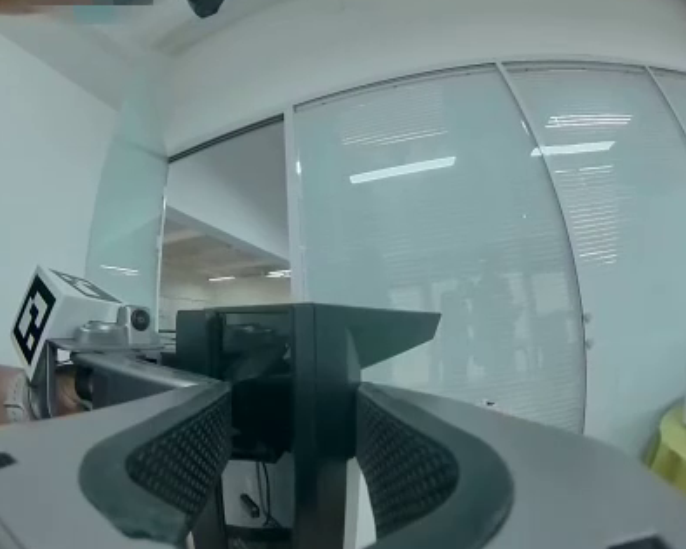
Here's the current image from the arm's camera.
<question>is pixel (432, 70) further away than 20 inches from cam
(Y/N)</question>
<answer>Y</answer>
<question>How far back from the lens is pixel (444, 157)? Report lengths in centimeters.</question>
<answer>103.8 centimeters</answer>
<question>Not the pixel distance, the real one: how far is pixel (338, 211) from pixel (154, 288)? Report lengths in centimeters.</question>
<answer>109.4 centimeters</answer>
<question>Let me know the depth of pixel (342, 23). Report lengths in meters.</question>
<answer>1.218 meters</answer>
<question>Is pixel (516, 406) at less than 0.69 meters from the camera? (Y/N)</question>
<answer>N</answer>
